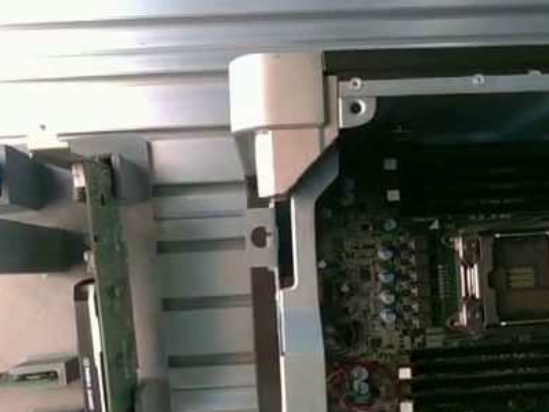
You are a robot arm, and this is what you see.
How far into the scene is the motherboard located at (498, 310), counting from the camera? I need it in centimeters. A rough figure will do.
Somewhere near 35 cm.
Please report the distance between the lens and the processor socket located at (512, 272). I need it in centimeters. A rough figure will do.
The camera is 36 cm from the processor socket located at (512, 272).
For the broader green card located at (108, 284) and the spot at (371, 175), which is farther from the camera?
the spot at (371, 175)
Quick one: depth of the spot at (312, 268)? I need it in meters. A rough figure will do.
Looks like 0.23 m.
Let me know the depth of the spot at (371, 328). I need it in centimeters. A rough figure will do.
Maybe 35 cm.
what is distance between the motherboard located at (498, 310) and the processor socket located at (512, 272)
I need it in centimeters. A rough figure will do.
Just about 3 cm.
